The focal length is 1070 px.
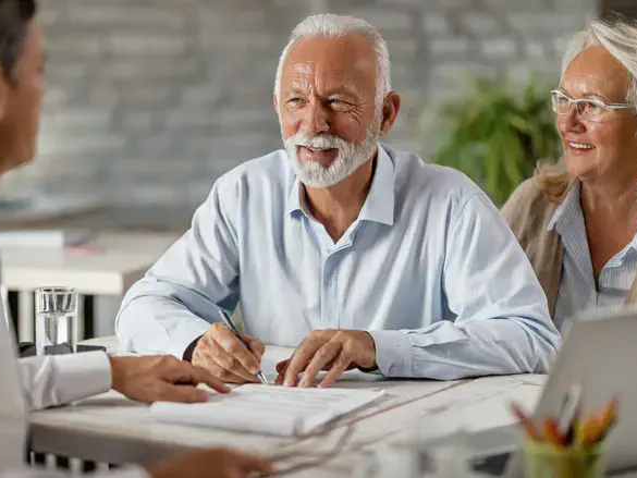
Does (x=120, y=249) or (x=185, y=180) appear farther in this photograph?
(x=185, y=180)

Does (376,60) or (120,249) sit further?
(120,249)

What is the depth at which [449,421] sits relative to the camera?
5.32ft

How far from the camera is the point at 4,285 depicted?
3.44m

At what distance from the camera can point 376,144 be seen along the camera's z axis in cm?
230

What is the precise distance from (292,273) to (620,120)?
0.88 meters

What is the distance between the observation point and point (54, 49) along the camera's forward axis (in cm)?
487

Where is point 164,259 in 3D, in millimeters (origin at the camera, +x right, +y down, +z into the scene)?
(-335, 45, 2333)

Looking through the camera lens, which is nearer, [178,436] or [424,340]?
[178,436]

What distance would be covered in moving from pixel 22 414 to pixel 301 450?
0.37 meters

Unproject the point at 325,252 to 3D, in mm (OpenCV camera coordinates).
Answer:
(14, 28, 2269)

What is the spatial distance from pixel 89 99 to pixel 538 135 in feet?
6.76

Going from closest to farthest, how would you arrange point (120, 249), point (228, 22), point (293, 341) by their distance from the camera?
1. point (293, 341)
2. point (120, 249)
3. point (228, 22)

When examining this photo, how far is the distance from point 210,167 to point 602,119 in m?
2.58

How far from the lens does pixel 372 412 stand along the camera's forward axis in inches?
64.6

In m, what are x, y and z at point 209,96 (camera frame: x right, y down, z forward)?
(-0.49, -0.64, 4.80)

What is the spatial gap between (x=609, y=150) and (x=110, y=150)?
284 centimetres

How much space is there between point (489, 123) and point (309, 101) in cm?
196

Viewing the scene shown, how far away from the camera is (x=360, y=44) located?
7.23 ft

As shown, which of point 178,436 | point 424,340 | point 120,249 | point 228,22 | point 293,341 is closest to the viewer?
point 178,436

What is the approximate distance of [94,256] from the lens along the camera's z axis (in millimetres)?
3689

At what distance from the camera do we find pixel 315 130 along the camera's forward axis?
2202 mm

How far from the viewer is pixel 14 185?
195 inches
